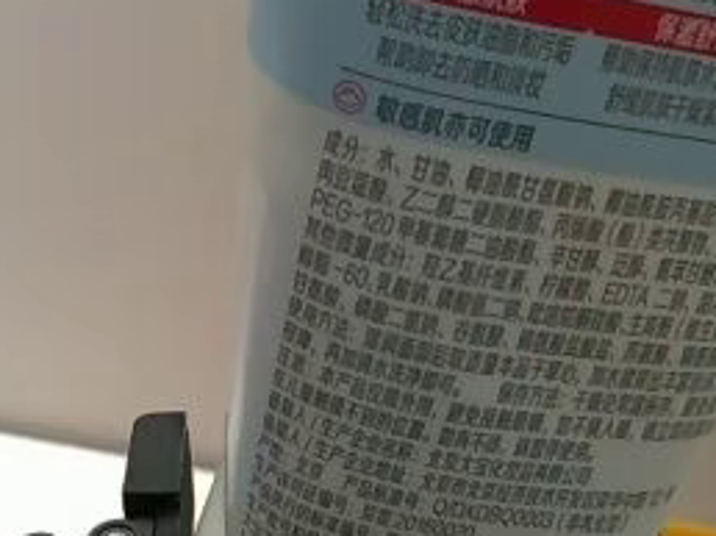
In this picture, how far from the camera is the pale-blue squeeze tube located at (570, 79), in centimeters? 9.0
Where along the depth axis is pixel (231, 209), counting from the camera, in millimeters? 467
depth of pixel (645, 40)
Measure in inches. 3.5
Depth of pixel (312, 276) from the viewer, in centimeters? 10.2
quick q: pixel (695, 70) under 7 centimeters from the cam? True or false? False.
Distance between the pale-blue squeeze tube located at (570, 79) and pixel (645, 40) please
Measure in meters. 0.006
